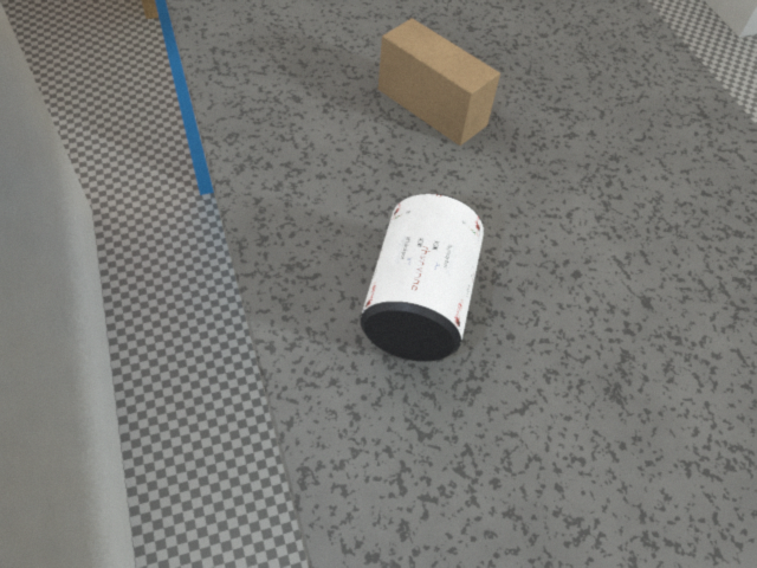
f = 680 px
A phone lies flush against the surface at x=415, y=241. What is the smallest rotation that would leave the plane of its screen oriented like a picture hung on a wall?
about 72°
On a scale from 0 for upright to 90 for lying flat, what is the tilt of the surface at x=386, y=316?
about 1°
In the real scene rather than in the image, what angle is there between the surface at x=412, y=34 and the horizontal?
about 0°
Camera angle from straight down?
about 34°
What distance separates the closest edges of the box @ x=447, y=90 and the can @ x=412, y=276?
about 0.129 metres
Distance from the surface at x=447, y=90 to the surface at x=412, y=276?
about 0.226 metres
